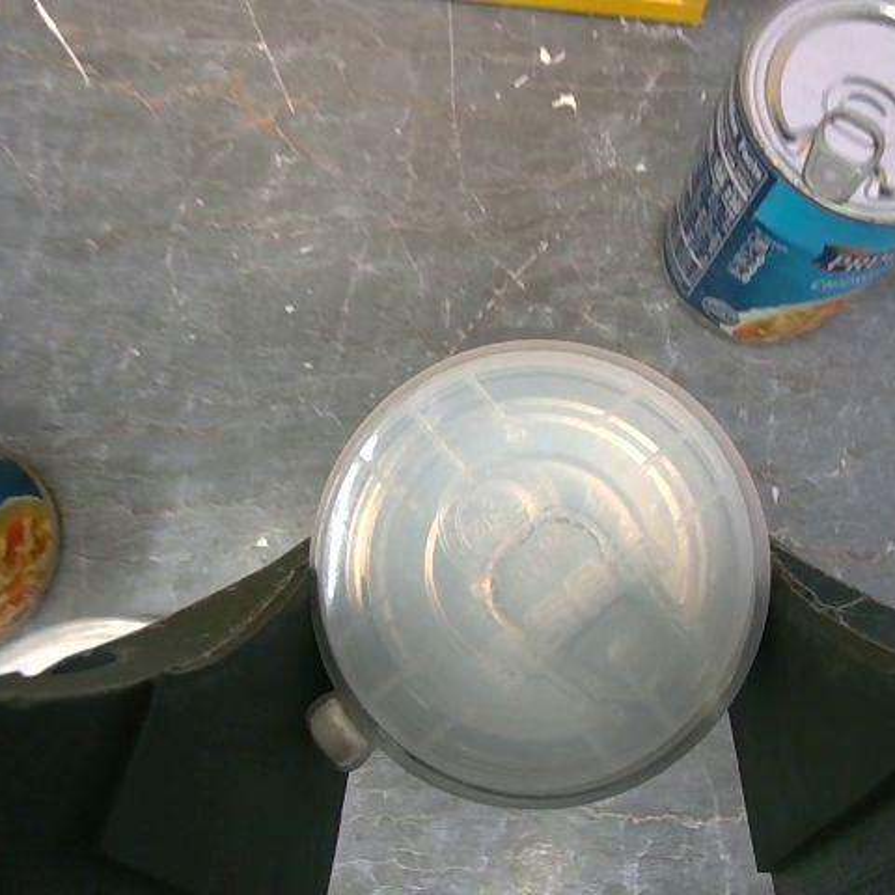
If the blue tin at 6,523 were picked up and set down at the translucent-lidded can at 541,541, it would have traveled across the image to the right.
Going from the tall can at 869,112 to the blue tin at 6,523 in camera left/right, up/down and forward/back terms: 281 mm to the left, 125 mm down and 32 mm forward.
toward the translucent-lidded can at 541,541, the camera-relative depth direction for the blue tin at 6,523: closer
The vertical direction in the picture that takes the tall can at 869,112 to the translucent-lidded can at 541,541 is down.
